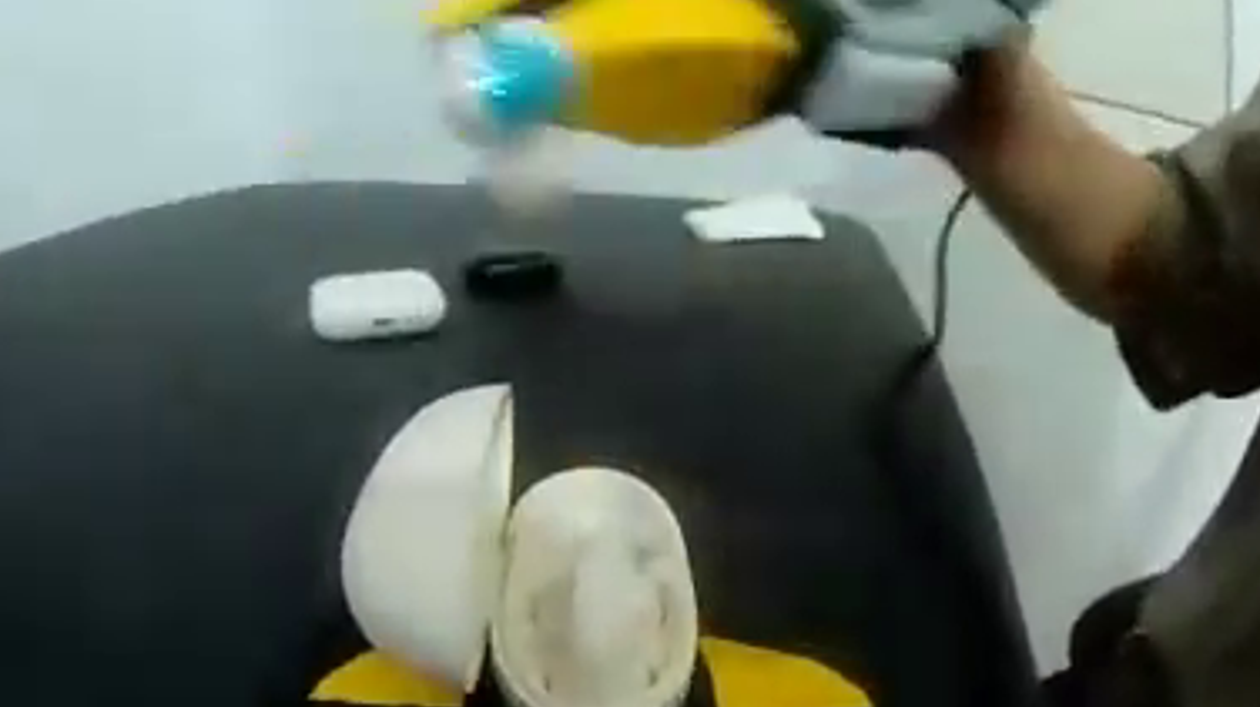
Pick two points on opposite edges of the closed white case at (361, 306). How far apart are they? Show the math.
Real size ≈ 6.0 cm
Edge pixels: (309, 310), (446, 300)
Size in pixels = √((446 - 309)² + (310 - 300)²) = 137 px
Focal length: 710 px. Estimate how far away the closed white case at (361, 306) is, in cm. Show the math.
Distance from the camera = focal length · real size / size in pixels = 710 · 6.0 / 137 = 31.1 cm
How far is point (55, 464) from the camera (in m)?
0.172
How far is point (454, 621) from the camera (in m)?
0.078
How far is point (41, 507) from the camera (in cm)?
14.9
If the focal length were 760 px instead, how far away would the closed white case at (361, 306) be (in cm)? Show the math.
Distance from the camera = focal length · real size / size in pixels = 760 · 6.0 / 137 = 33.3 cm
